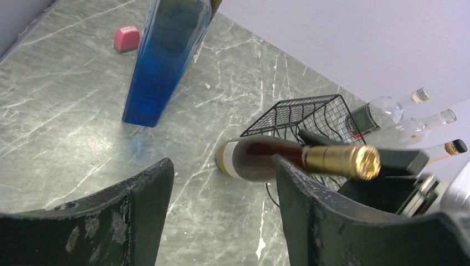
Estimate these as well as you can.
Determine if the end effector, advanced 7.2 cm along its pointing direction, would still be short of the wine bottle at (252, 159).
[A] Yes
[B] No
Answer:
A
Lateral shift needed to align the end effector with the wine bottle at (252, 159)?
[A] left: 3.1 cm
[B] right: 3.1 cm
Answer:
B
